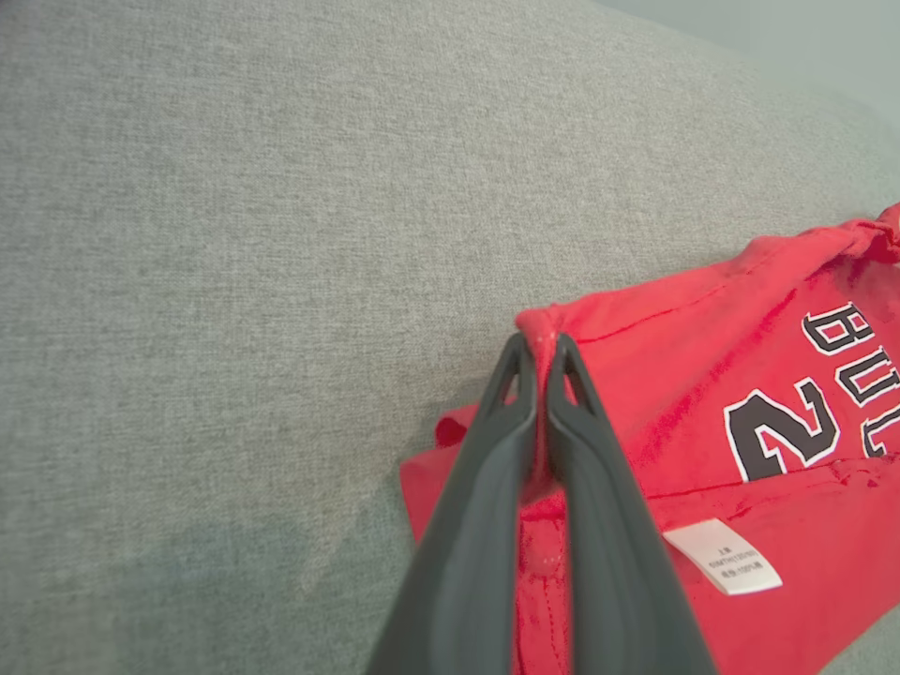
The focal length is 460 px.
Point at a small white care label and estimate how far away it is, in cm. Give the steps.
Location: (722, 554)
Opposite edges: (690, 525), (760, 590)
Apparent span = √((760 - 690)² + (590 - 525)²) = 96 px
Physical span ≈ 3.4 cm
Distance = focal length × physical span / apparent span = 460 × 3.4 / 96 = 16.3 cm
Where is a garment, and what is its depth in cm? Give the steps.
Location: (785, 387)
Opposite edges: (782, 238), (896, 603)
Apparent span = √((896 - 782)² + (603 - 238)²) = 382 px
Physical span ≈ 20.2 cm
Distance = focal length × physical span / apparent span = 460 × 20.2 / 382 = 24.3 cm
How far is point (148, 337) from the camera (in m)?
0.132
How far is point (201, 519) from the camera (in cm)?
12.3
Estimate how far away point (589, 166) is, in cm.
23.5
